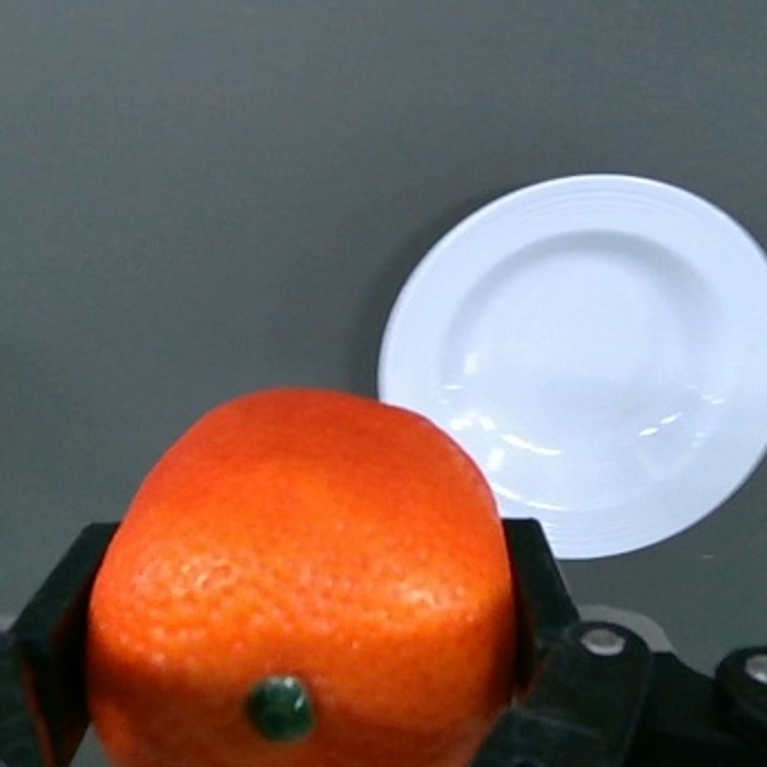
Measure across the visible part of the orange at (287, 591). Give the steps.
Real size ≈ 6.0 cm
Edge pixels: (94, 591), (511, 591)
Size in the image = 511 − 94 = 417 px
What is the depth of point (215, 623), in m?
0.113
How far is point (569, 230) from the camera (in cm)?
44.4
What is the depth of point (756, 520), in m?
0.520
